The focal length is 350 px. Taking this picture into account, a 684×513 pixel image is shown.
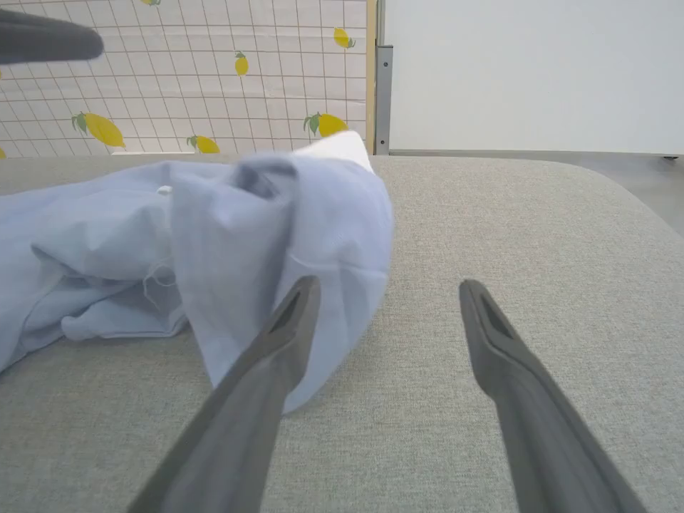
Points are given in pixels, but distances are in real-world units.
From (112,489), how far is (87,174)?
0.35m

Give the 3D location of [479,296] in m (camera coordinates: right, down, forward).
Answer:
(0.038, 0.011, 0.093)

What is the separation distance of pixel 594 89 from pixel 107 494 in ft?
4.42

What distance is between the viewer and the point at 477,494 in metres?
0.16

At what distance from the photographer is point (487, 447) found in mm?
174

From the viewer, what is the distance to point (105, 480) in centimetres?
17.6

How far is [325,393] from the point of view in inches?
7.80

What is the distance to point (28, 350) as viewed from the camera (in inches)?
8.79

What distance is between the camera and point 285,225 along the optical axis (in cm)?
14.3

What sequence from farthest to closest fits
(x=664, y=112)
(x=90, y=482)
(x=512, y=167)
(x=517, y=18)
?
(x=664, y=112), (x=517, y=18), (x=512, y=167), (x=90, y=482)

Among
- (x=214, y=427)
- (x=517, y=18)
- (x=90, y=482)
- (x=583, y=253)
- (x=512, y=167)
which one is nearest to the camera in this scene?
(x=214, y=427)

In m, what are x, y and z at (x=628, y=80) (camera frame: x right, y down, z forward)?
(0.862, -0.533, 0.955)

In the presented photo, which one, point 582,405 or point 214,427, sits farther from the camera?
point 582,405

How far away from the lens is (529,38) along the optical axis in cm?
90.6

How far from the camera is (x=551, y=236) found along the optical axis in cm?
30.2

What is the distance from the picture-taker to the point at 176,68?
84.2 centimetres

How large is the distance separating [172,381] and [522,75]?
1154 mm

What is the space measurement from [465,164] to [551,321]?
26.2 cm

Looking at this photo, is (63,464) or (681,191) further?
(681,191)

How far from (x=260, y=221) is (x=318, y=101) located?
0.82 m

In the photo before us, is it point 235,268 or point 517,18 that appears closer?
point 235,268

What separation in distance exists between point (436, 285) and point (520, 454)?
7.62 inches

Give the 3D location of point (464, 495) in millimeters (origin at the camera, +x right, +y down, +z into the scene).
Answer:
(58, 114, 161)
